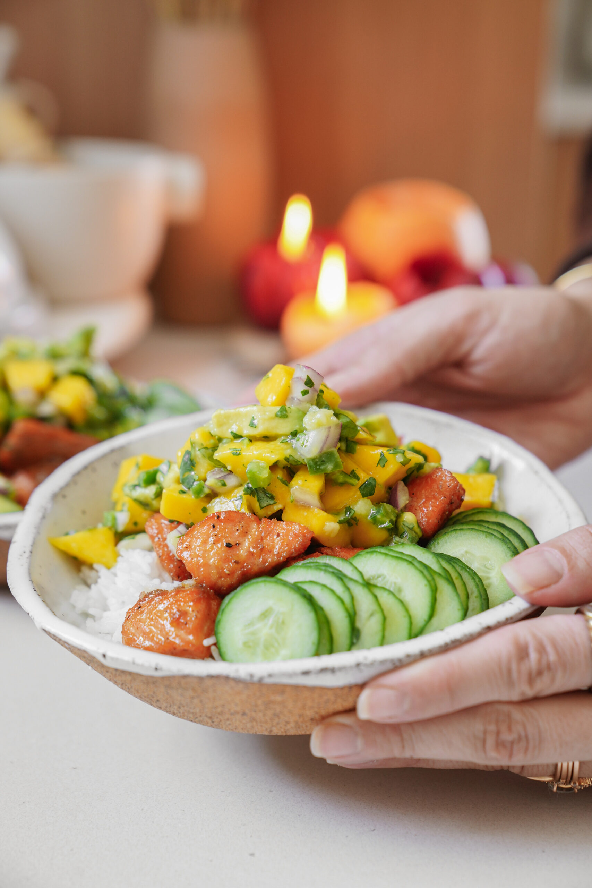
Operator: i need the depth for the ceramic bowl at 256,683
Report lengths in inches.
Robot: 15.3
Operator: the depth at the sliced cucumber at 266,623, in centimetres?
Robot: 40.7
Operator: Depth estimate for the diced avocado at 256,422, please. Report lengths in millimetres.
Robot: 460
